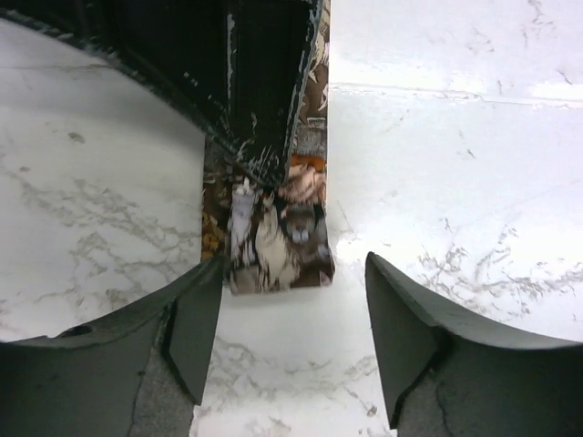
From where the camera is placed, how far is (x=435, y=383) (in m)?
0.076

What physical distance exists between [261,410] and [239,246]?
0.104 metres

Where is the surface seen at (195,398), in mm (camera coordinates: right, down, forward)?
(-32, 56, 111)

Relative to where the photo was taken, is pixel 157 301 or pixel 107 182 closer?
pixel 157 301

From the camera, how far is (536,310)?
20.4cm

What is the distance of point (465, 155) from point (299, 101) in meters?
0.104

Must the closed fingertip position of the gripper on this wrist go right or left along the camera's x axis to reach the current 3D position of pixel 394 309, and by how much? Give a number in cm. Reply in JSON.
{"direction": "right", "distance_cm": 3.1}

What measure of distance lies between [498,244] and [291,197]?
12.1 cm

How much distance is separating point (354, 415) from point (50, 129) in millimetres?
215

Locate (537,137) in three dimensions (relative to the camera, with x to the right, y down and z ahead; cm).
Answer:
(12.6, -4.3, 18.5)

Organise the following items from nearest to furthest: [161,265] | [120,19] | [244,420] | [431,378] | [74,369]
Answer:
[74,369], [431,378], [120,19], [161,265], [244,420]

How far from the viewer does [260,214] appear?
152mm

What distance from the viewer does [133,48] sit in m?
0.108

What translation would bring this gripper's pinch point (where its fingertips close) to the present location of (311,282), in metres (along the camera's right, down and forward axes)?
(0.008, 0.009, 0.006)

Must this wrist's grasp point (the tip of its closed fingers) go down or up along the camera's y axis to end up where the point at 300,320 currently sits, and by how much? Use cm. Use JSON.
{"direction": "down", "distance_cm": 3.4}

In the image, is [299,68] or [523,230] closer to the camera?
[299,68]

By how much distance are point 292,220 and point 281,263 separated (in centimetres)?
1.9

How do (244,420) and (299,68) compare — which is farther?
(244,420)

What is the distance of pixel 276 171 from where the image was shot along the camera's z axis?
149mm

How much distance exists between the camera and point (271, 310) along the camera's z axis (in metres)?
0.186

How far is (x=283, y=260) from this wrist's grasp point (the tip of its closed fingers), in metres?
0.005

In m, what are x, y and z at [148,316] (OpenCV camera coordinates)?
(-0.035, 0.023, 0.085)

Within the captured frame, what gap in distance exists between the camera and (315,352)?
0.193 metres

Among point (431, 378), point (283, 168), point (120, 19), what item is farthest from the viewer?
point (283, 168)

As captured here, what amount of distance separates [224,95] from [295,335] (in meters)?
0.127

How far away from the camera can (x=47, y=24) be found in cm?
9.1

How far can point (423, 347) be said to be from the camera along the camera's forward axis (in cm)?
8.3
